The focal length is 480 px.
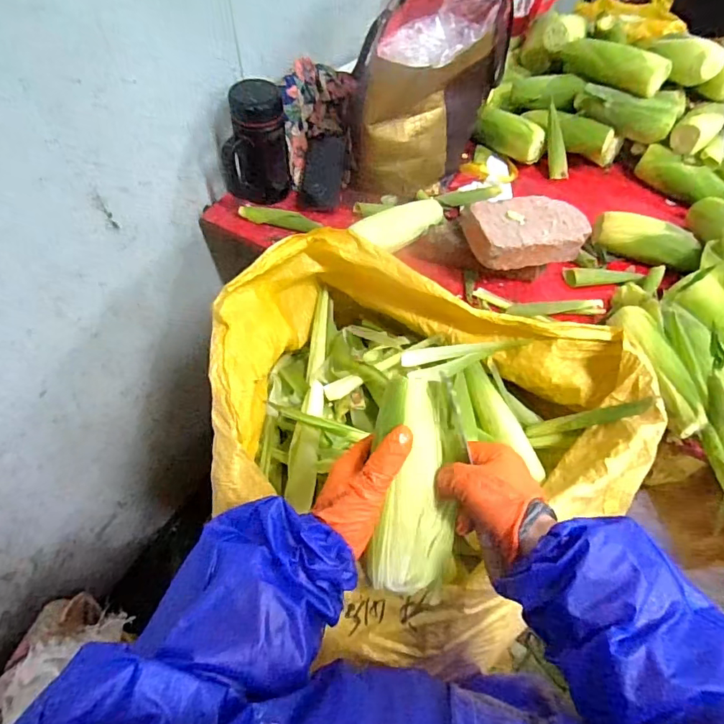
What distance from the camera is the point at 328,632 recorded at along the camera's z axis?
53.5 cm

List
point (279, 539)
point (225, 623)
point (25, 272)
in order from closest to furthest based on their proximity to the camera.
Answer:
point (225, 623)
point (279, 539)
point (25, 272)

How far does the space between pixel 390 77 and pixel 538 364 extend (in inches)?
18.87

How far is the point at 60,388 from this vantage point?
78.0 cm

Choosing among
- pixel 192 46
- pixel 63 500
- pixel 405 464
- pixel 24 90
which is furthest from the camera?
pixel 63 500

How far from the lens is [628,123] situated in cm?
91.5

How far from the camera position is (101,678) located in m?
0.301

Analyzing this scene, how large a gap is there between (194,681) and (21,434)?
0.619 metres

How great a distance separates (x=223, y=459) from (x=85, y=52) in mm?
519

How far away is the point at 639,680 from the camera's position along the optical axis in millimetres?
292

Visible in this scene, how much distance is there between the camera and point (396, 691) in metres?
0.303

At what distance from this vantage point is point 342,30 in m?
0.959

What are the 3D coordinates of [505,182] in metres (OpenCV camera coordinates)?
(0.281, -0.352, 0.948)

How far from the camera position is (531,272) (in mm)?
800

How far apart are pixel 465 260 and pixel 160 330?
578 mm

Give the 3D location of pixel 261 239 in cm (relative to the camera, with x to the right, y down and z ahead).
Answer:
(-17.8, -21.7, 86.0)

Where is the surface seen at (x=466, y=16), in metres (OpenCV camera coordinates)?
(0.179, -0.592, 0.831)

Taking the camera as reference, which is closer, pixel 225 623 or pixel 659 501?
pixel 225 623

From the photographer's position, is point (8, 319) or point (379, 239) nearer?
point (8, 319)

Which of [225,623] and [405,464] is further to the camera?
[405,464]

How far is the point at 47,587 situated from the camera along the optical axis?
97.7cm

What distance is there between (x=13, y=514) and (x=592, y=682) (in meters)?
0.879
